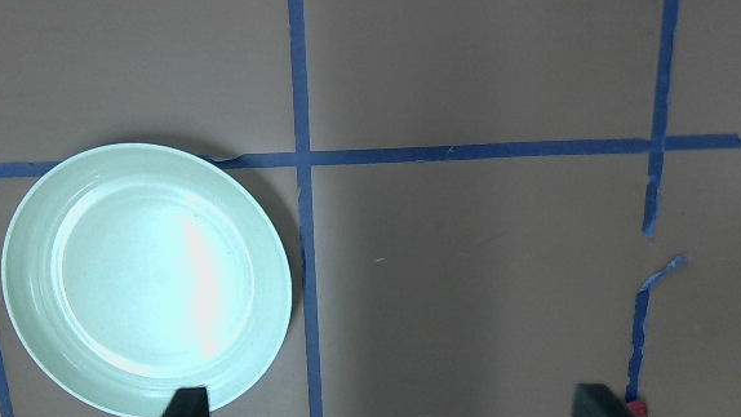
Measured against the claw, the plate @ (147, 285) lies left.
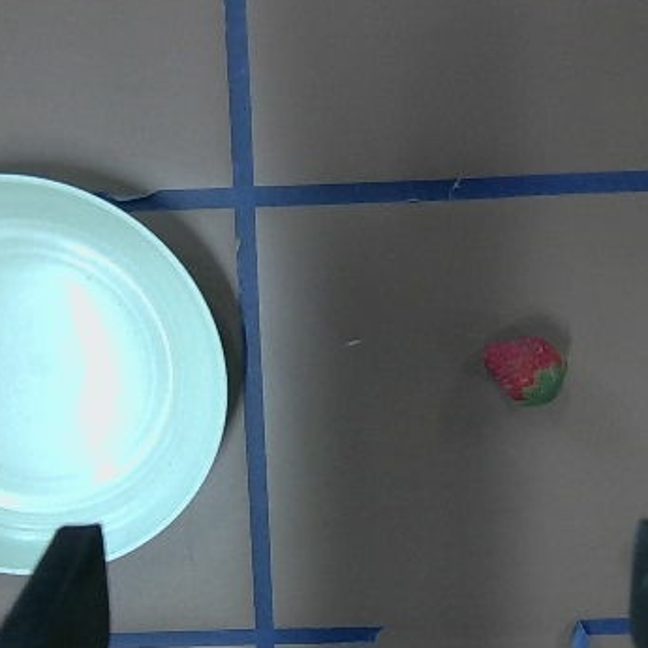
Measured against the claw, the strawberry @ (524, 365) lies right.
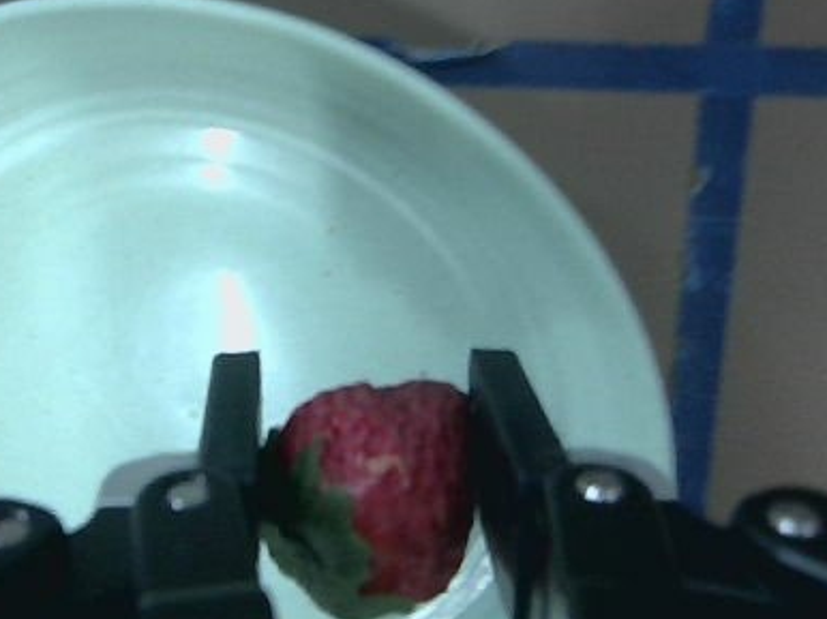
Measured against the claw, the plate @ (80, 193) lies left.
